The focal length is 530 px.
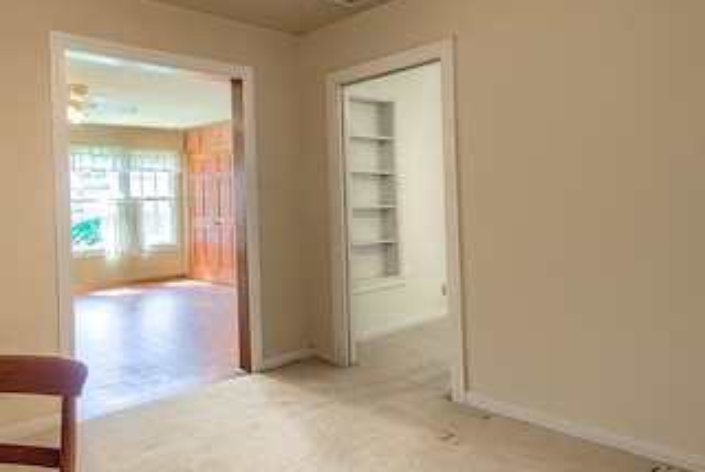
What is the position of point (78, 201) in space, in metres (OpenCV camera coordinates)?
(-4.10, -0.50, 7.16)

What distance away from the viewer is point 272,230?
3842mm

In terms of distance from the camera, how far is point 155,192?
26.5ft

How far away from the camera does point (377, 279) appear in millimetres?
4896

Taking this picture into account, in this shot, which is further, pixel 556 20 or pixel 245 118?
pixel 245 118

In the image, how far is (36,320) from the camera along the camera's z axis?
2586 mm

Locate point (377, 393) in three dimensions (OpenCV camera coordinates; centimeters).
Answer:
(10, 95, 346)

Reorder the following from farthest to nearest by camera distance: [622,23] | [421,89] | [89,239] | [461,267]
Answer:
[89,239], [421,89], [461,267], [622,23]

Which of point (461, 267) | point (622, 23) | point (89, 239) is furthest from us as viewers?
point (89, 239)

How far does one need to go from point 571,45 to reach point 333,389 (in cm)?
237

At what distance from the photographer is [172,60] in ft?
10.4

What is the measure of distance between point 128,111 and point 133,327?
2983 millimetres

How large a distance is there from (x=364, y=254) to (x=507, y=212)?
6.10 feet

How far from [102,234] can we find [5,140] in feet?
17.9

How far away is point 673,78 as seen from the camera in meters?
2.57

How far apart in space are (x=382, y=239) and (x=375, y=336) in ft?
2.80

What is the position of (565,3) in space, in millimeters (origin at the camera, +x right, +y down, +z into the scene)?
(1015, -1173, 2784)

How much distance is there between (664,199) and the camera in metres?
2.65

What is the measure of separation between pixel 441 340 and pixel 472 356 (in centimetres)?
143

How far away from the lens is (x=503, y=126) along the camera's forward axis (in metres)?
3.06

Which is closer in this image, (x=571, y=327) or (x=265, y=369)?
(x=571, y=327)

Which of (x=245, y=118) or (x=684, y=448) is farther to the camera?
(x=245, y=118)

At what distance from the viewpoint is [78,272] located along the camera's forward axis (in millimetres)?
7183
